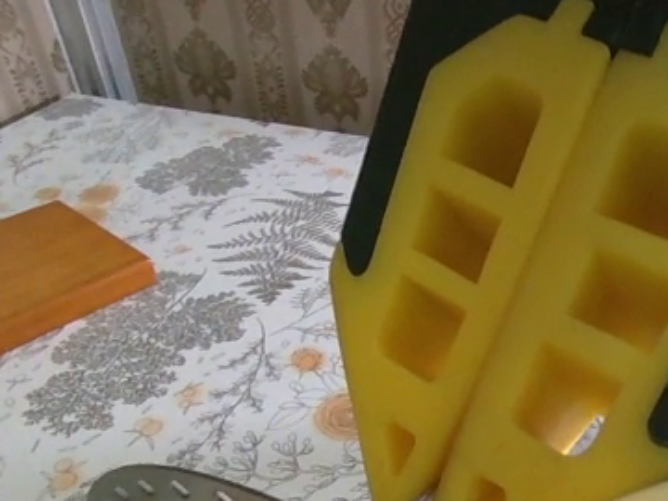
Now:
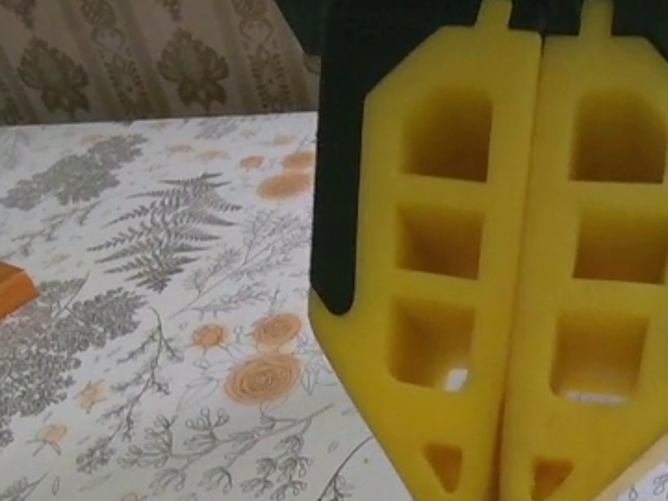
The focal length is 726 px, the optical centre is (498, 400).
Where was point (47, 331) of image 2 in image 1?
[159, 321]
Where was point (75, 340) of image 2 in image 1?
[183, 336]
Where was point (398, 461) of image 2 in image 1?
moved
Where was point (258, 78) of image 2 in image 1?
hidden
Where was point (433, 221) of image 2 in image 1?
moved
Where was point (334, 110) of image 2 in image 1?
moved
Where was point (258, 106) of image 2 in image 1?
hidden
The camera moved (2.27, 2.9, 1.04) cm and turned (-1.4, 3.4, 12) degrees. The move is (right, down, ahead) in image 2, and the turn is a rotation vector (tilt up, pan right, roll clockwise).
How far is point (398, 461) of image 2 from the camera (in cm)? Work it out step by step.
In image 1: it moved, so can't triangulate
Estimated depth ≈ 8.9 cm
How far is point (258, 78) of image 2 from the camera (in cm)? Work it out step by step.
In image 1: hidden, so can't triangulate
Estimated depth ≈ 66.9 cm
